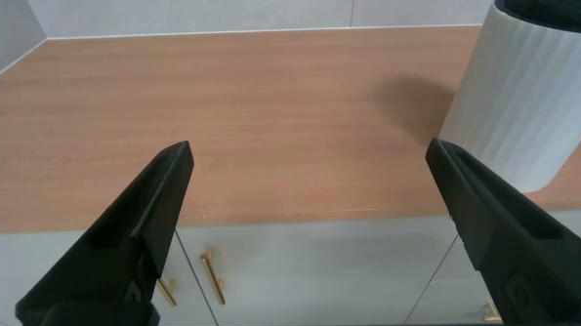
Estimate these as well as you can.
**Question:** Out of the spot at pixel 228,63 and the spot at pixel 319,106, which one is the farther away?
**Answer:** The spot at pixel 228,63

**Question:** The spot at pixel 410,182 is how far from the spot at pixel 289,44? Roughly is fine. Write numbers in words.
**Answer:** Forty-five centimetres

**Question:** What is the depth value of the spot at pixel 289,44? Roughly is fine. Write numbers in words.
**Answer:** Seventy-two centimetres

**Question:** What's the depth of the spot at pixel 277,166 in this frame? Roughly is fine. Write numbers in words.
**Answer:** Forty-four centimetres

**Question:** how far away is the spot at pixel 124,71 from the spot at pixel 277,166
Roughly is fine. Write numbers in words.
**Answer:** Forty-one centimetres

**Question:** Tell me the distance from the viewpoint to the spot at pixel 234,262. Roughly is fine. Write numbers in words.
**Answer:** Forty-nine centimetres

